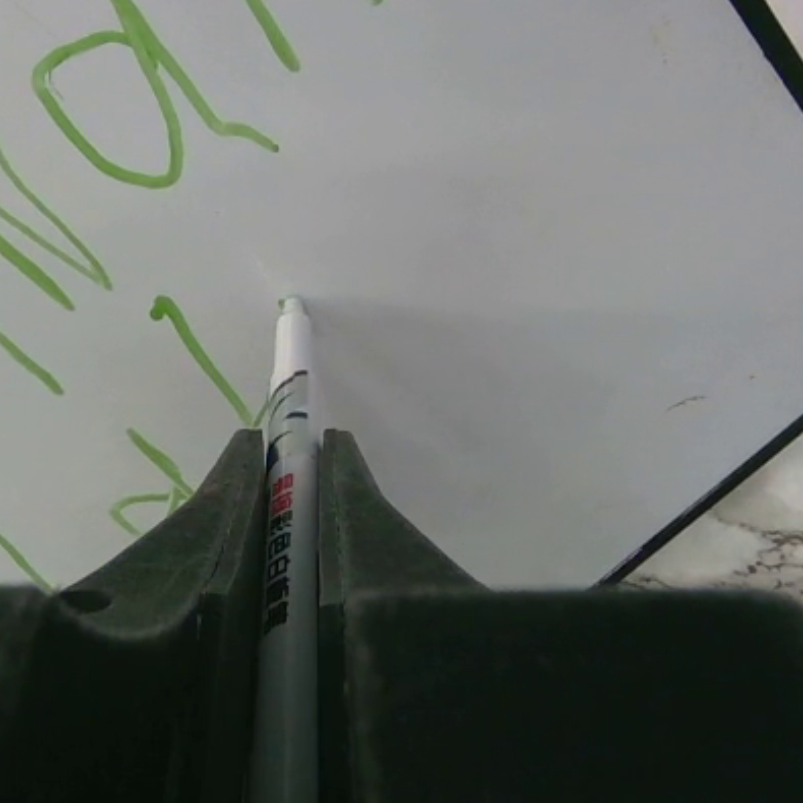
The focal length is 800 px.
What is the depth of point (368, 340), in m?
0.20
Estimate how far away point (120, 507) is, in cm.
21.4
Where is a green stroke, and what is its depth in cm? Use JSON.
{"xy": [153, 55], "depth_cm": 16.1}
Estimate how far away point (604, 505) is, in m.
0.24
